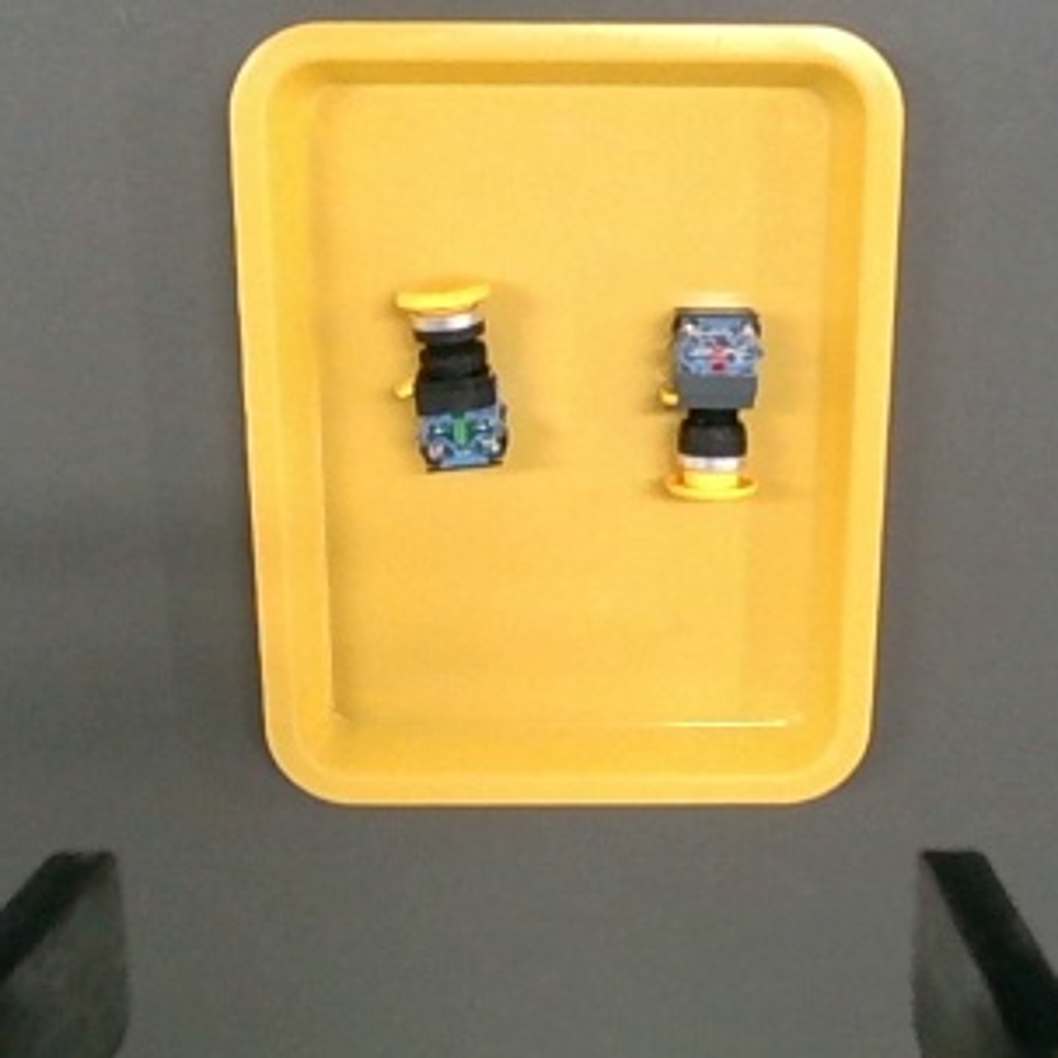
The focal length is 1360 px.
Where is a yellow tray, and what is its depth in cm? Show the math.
Pixel: (529, 630)
Edge pixels: (567, 26), (567, 801)
Apparent span = 801 - 26 = 775 px
Physical span ≈ 33.0 cm
Distance = focal length * physical span / apparent span = 1360 * 33.0 / 775 = 57.9 cm
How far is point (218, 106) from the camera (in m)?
0.56
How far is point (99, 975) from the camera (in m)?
0.15
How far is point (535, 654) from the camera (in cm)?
60.9
